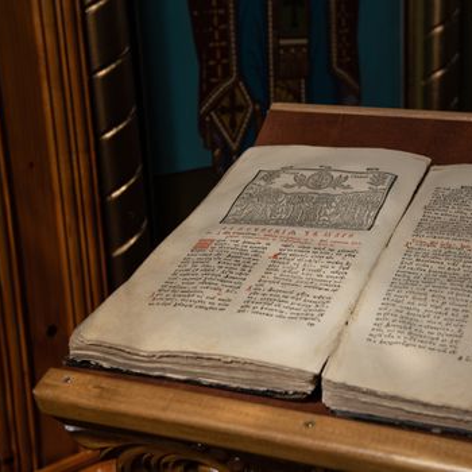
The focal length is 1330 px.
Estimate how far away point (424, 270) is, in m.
1.004
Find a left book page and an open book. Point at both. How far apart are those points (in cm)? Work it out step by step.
Left book page: at (256, 270), depth: about 103.6 cm
Open book: at (402, 296), depth: about 98.6 cm
Gap across the image: about 11.3 cm
Depth gap = 103.6 - 98.6 = 5.0 cm
Straight-line distance = sqrt(gap across the image^2 + depth gap^2) = sqrt(11.3^2 + 5.0^2) = 12.4 cm
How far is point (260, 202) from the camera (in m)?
1.115
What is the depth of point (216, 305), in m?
1.009
